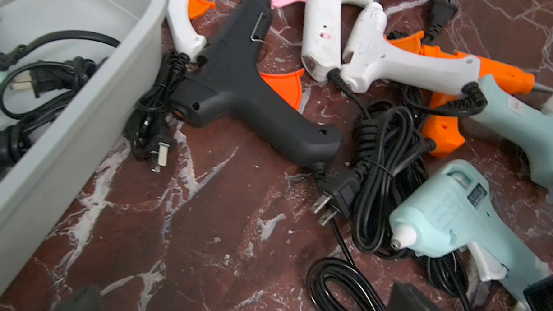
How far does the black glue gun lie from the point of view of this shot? That's 24.9 cm.
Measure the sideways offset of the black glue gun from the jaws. About 1.3 cm to the left, I think.
